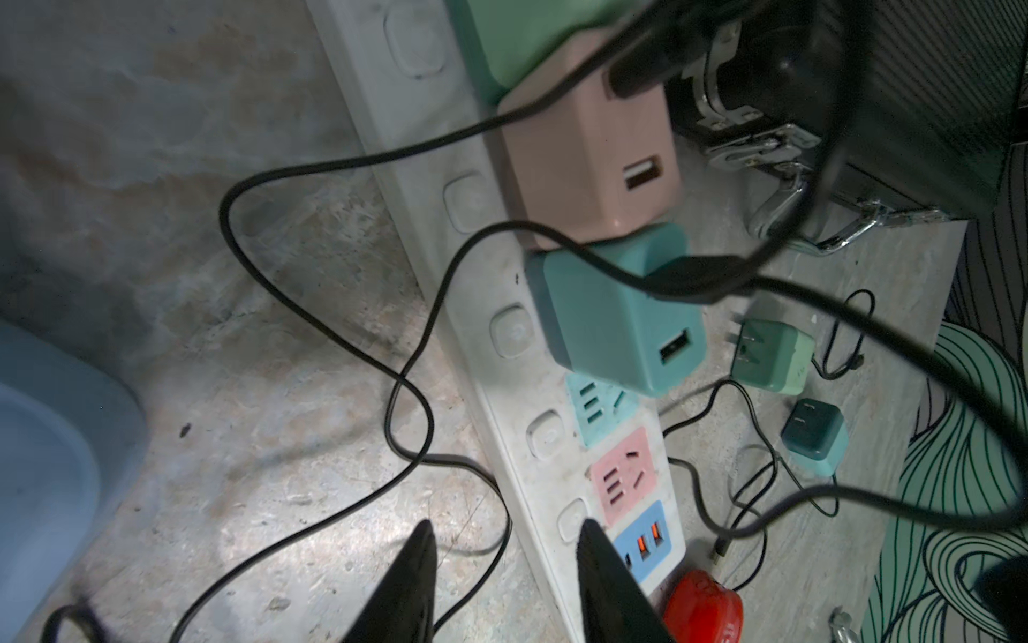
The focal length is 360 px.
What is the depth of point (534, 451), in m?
0.14
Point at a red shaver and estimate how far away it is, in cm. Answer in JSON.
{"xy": [704, 610], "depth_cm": 22.7}
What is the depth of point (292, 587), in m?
0.13
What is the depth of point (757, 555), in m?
0.30
